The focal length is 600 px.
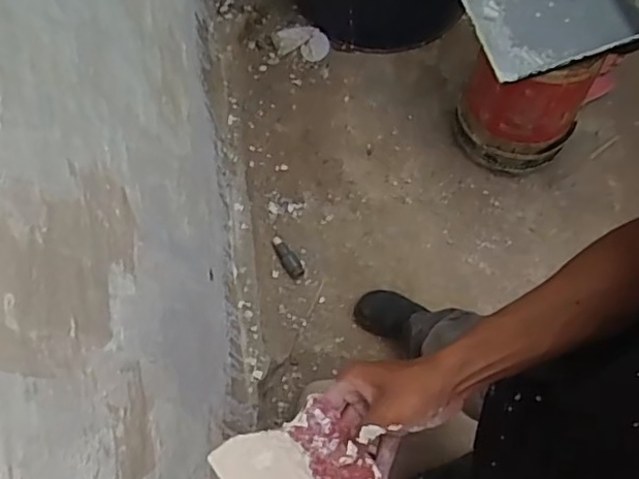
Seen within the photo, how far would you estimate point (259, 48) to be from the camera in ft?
6.47

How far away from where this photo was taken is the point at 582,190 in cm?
173.2

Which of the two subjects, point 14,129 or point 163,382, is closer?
point 14,129

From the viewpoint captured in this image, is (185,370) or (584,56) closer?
(185,370)

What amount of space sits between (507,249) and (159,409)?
46.18 inches

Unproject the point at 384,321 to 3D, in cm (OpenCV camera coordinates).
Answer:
(17.5, 21.9, 159.7)

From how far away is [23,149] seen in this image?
561mm

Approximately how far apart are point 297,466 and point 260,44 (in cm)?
171.2

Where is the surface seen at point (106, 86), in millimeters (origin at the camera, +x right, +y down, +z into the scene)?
(-285, -206, 807)

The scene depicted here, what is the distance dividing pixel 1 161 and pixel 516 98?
119.1cm

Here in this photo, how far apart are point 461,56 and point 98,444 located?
163.9cm

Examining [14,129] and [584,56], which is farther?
[584,56]

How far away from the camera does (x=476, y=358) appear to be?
0.49 metres

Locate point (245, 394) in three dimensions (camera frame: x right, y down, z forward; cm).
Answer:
(-17.1, 35.8, 140.4)

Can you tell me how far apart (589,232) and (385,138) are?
0.67m

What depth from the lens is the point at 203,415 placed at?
3.472 ft

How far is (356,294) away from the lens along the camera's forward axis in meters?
1.66

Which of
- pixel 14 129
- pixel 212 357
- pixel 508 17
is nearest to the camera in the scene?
pixel 14 129

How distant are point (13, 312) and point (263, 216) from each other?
1.22 m

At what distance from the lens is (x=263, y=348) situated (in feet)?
4.98

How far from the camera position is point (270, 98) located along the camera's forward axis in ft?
6.22

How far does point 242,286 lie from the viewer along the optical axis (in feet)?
5.04

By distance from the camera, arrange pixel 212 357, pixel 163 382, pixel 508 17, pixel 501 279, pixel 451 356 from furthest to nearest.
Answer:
1. pixel 501 279
2. pixel 508 17
3. pixel 212 357
4. pixel 163 382
5. pixel 451 356
